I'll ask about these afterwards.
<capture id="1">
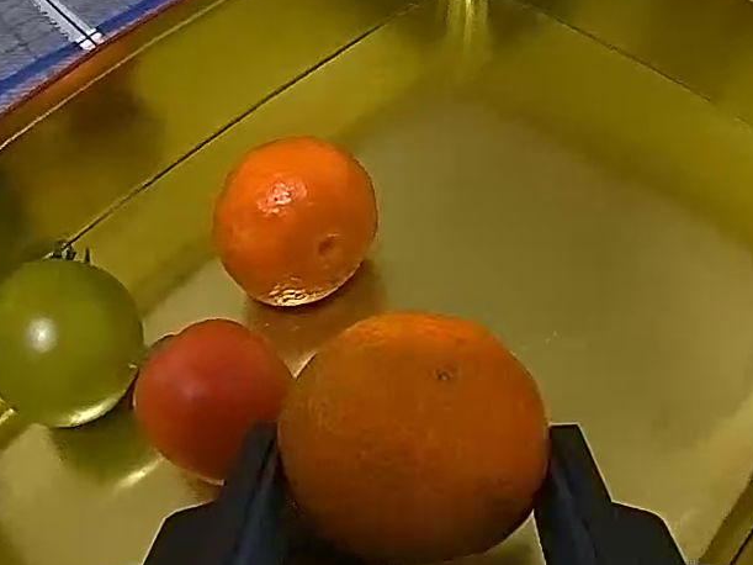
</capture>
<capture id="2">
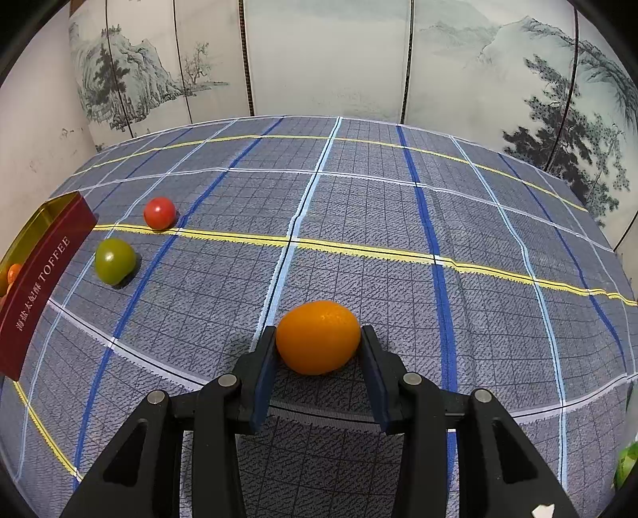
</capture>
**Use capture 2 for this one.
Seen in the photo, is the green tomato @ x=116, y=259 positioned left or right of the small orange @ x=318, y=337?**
left

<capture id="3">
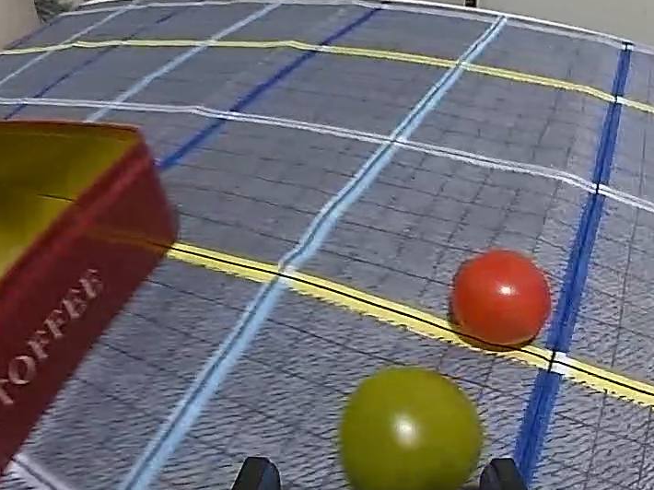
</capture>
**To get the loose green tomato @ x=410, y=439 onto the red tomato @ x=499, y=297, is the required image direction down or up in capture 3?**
up

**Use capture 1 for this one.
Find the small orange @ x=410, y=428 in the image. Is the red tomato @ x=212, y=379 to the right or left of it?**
left

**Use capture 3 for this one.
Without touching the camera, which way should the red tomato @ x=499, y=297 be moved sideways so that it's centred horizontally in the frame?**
left

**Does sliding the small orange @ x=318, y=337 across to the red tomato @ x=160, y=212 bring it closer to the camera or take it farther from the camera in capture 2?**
farther

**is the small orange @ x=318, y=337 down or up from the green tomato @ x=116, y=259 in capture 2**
down

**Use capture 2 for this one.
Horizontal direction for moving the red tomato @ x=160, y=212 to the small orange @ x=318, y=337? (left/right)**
right

